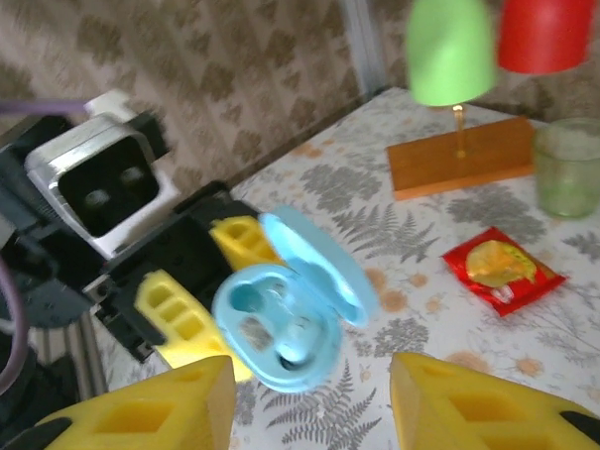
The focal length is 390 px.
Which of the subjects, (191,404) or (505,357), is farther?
(505,357)

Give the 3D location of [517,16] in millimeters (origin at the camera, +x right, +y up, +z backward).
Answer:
(204, 196, -355)

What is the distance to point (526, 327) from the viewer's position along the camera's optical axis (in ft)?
1.190

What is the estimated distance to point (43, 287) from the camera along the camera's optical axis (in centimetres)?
26.4

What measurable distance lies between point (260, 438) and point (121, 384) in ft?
0.673

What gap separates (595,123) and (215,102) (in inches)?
22.88

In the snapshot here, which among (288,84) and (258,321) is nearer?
(258,321)

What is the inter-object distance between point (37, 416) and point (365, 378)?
1.109 feet

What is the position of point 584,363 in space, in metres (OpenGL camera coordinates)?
(0.245, -0.119, -0.324)

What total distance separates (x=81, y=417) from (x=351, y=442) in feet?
1.077

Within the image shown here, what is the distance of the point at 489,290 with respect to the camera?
38.4 centimetres

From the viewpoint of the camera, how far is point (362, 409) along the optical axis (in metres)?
0.356

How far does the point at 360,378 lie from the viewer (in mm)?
379

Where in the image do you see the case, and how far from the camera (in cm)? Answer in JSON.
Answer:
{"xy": [281, 330], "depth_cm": 15.9}

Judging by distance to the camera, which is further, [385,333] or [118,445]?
[385,333]

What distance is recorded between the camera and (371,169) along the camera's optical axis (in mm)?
628

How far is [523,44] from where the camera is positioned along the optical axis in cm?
36.2

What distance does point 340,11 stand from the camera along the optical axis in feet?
2.541
